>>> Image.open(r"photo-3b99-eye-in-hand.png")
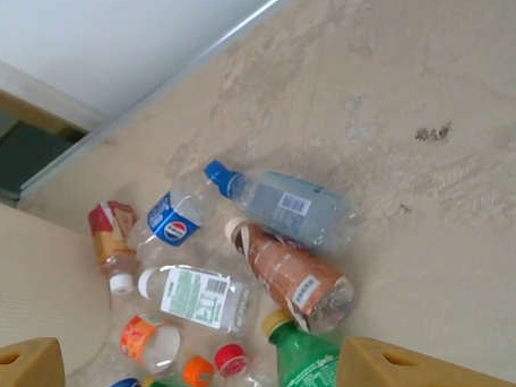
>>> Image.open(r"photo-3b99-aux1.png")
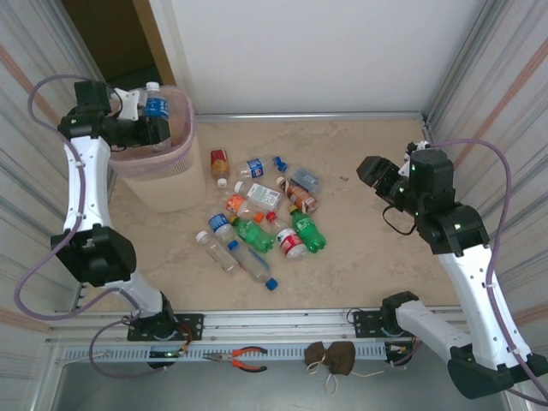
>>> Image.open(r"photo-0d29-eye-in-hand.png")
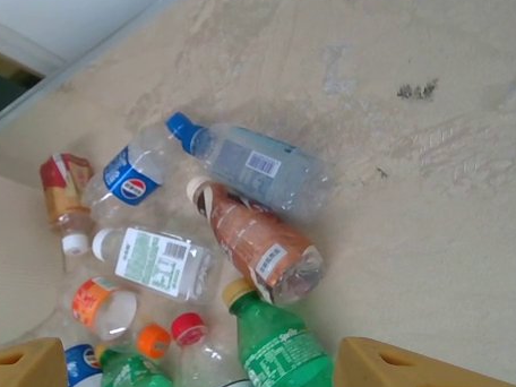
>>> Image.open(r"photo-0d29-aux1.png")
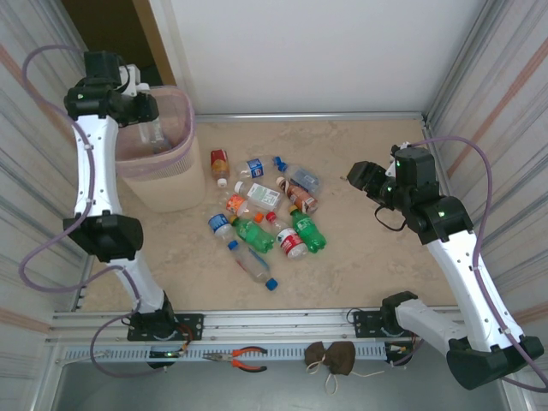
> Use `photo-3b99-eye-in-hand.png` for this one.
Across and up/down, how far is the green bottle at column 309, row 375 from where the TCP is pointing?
8.7cm to the right / 21.7cm down
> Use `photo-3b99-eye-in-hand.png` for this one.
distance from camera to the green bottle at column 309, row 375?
approx. 35.8cm
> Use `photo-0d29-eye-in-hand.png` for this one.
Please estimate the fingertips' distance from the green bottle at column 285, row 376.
approx. 25.4cm
